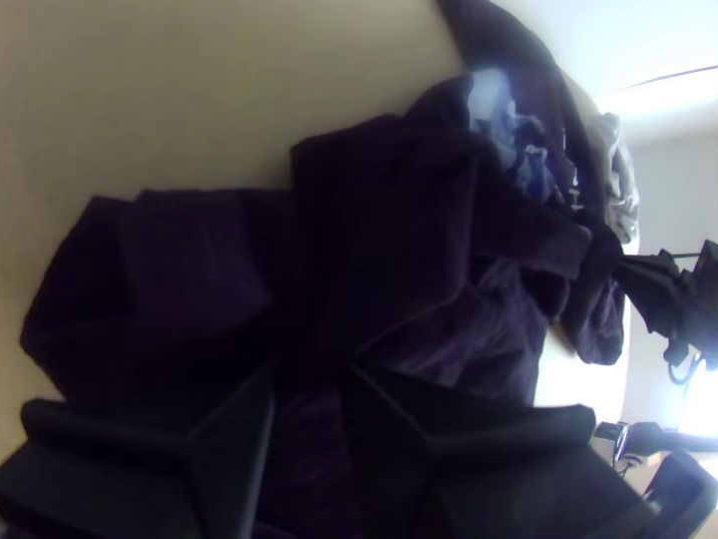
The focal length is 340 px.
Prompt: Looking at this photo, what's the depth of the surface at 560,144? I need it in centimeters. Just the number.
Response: 31.2

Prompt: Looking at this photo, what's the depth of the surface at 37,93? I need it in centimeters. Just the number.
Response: 8.5

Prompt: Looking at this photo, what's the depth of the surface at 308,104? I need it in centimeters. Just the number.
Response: 16.4

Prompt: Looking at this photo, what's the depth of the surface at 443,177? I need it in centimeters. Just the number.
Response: 14.6

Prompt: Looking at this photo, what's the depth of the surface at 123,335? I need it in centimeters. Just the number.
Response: 9.6

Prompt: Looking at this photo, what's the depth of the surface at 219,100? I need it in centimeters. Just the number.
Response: 13.7

